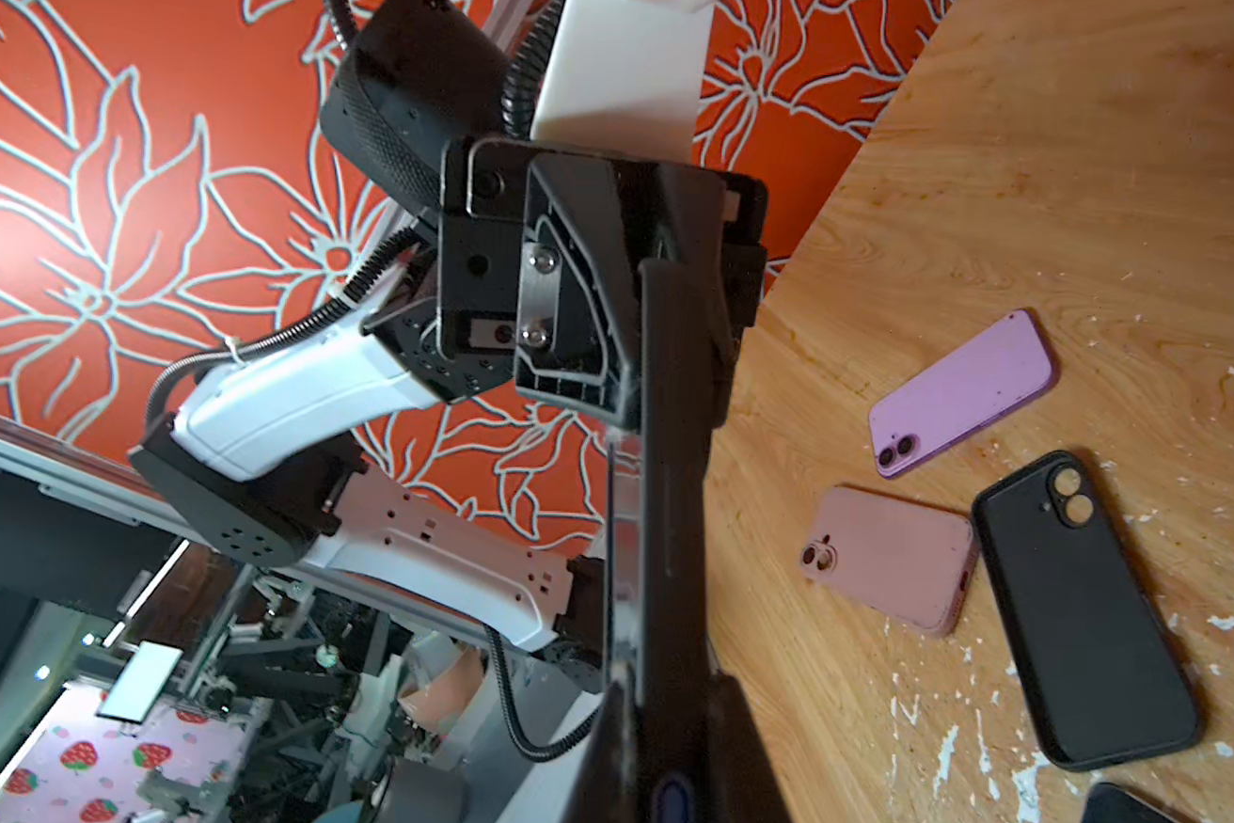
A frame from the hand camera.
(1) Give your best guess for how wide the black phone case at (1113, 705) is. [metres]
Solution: 0.072
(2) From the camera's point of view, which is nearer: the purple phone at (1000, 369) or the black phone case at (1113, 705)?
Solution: black phone case
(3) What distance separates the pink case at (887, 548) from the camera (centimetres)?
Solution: 45.3
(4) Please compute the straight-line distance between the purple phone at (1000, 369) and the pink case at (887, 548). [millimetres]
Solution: 144
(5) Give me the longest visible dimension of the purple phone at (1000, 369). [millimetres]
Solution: 144
